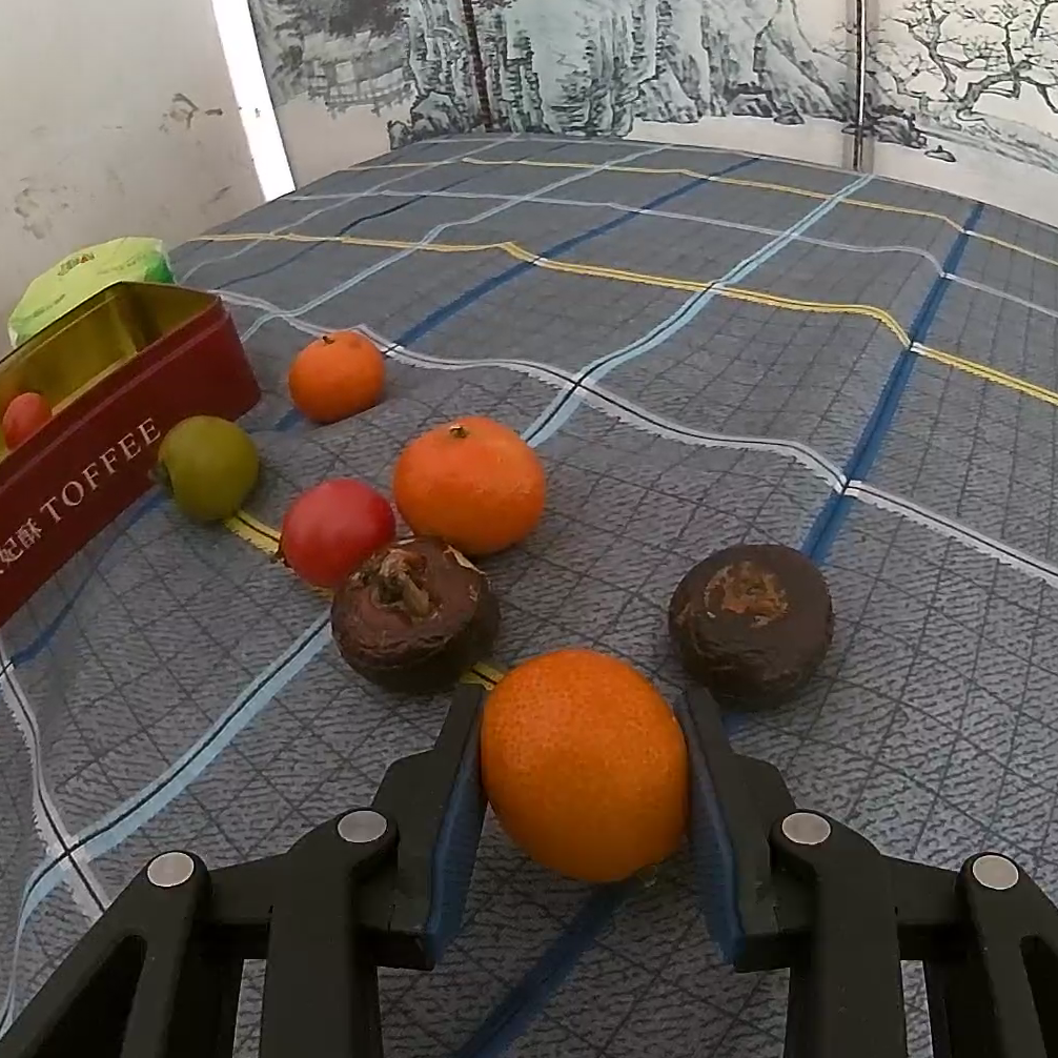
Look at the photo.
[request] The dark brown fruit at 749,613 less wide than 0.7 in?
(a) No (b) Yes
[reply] (a) No
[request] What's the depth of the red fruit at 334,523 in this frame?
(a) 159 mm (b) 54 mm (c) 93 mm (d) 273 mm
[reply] (a) 159 mm
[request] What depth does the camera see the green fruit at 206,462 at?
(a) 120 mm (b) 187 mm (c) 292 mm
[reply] (b) 187 mm
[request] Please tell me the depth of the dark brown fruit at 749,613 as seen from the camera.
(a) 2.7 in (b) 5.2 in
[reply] (b) 5.2 in
